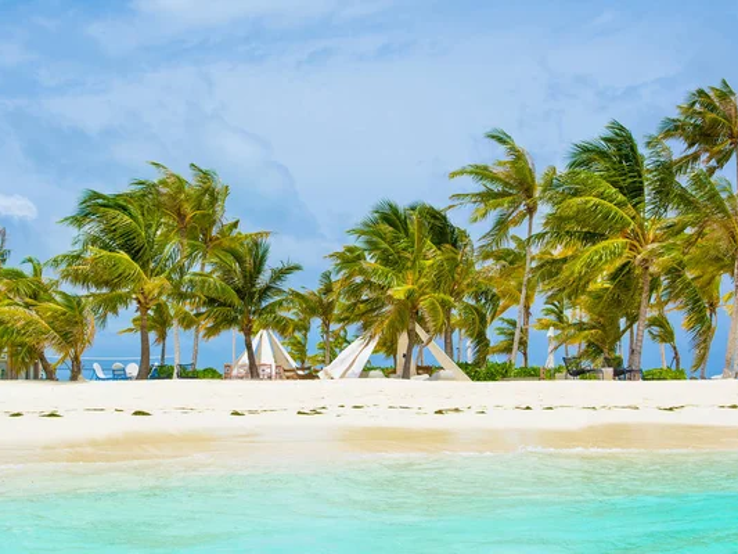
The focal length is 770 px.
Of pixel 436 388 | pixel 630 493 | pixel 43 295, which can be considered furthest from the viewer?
pixel 43 295

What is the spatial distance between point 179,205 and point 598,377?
1295 cm

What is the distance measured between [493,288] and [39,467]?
69.7 ft

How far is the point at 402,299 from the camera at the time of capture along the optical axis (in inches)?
832

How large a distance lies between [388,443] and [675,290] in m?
14.4

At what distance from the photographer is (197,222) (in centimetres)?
2310

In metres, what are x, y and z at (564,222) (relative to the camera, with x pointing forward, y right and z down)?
(20.24, 5.11, -1.43)

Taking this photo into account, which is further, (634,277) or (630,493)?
(634,277)

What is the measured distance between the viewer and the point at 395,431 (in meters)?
9.93

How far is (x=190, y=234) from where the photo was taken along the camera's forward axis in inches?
927

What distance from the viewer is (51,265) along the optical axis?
1979 cm

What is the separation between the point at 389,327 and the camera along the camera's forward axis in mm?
21925

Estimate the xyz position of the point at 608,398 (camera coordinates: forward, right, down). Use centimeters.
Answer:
(1486, 460, 233)

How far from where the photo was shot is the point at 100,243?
20.0 m

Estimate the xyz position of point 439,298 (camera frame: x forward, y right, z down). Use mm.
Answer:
(20384, 1861, 566)

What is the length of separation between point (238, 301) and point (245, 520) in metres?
16.9

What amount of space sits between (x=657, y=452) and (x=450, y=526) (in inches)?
159

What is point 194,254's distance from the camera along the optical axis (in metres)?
22.6

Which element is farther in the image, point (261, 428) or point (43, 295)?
point (43, 295)

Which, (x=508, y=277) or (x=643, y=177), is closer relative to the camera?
(x=643, y=177)

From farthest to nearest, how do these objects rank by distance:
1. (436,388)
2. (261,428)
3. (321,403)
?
(436,388) > (321,403) > (261,428)

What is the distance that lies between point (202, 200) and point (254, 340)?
859 centimetres

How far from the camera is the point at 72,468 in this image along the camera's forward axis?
22.9ft
